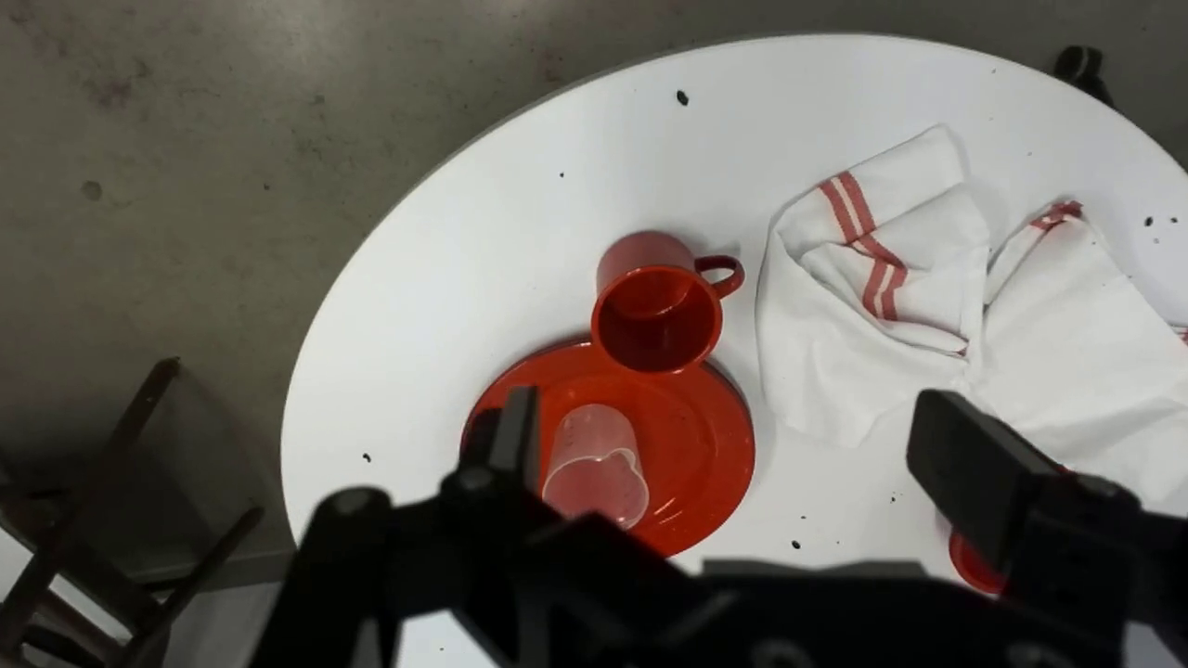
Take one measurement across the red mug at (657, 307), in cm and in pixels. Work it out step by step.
Real size ≈ 10.1 cm
Edges: (636, 370), (681, 242)
Apparent size = √((681 - 636)² + (370 - 242)²) = 136 px
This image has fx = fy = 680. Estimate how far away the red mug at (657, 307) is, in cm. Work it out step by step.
Distance from the camera = focal length · real size / apparent size = 680 · 10.1 / 136 = 50.5 cm
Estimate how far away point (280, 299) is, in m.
1.543
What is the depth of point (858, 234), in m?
0.520
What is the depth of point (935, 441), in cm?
15.2
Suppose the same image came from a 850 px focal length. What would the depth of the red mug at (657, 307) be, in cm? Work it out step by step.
Distance from the camera = focal length · real size / apparent size = 850 · 10.1 / 136 = 63.1 cm
